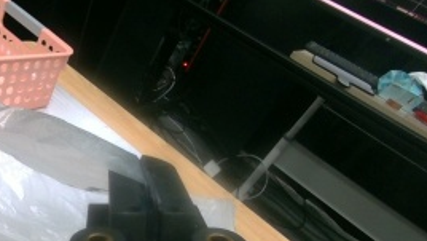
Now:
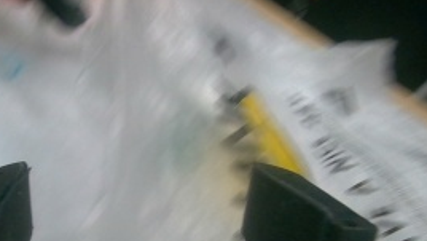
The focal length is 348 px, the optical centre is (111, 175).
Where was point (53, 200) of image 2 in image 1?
out of view
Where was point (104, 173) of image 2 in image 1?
out of view
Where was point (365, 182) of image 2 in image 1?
out of view
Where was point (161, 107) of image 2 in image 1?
out of view
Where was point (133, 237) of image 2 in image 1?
out of view
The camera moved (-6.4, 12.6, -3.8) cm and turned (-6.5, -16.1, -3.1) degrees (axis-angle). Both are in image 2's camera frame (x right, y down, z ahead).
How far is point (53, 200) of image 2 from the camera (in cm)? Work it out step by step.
Same point in image 1: out of view, so can't triangulate
Depth ~ 22.4 cm
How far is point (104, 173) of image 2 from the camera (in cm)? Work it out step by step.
Same point in image 1: out of view, so can't triangulate
Depth ~ 24.6 cm
